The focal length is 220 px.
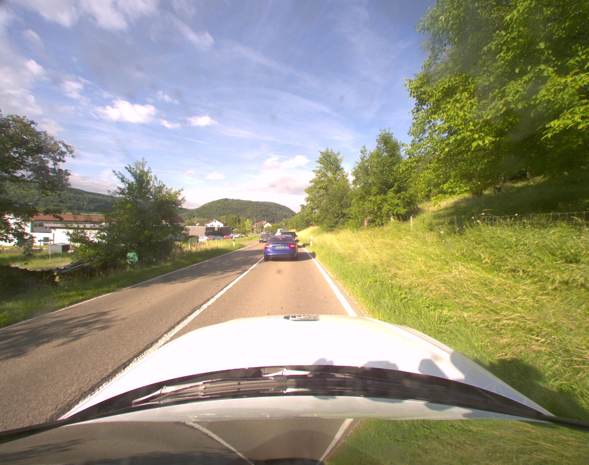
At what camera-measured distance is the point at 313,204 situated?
35148 millimetres

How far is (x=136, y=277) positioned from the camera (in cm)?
737

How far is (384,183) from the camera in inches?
667

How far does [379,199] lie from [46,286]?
56.9 ft

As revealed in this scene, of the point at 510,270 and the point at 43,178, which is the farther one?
the point at 43,178

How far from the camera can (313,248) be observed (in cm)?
1809

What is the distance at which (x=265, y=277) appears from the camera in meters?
7.39

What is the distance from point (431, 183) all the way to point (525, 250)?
11.4 feet

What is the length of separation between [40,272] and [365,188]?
1754 cm

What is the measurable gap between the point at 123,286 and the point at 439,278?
854 cm

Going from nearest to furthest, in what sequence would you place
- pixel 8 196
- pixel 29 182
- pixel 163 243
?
pixel 8 196, pixel 29 182, pixel 163 243

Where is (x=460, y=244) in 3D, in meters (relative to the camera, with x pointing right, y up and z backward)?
(4.60, -0.37, -6.24)

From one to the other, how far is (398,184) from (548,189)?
7.99 m

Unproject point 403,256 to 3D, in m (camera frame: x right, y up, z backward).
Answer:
(3.77, -0.91, -7.94)

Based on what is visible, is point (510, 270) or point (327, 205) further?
point (327, 205)

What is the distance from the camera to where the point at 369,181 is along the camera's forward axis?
18.0 m

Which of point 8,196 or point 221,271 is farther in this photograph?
point 221,271

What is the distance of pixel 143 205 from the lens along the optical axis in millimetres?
11040

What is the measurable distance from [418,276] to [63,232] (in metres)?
12.7

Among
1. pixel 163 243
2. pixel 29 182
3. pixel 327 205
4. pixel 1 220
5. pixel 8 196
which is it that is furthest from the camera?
pixel 327 205

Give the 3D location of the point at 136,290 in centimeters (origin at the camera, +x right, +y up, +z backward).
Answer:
(-438, -159, -593)

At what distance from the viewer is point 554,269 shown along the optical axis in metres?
3.92

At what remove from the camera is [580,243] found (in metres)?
4.28
